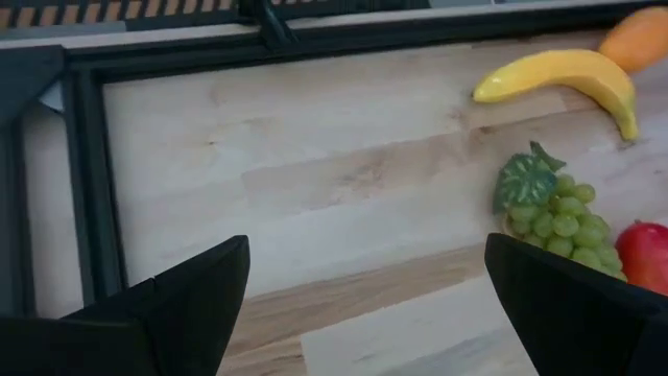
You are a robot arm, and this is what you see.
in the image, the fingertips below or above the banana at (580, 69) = below
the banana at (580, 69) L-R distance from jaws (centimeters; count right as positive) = +23.5
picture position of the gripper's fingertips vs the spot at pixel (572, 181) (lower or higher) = lower
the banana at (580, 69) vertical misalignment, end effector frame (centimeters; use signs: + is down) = -5.6
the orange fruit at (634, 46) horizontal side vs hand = right
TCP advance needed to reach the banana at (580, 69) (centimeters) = 26.4
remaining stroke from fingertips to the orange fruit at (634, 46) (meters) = 0.289
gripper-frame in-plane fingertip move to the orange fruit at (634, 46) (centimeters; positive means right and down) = [+30.2, -7.9]
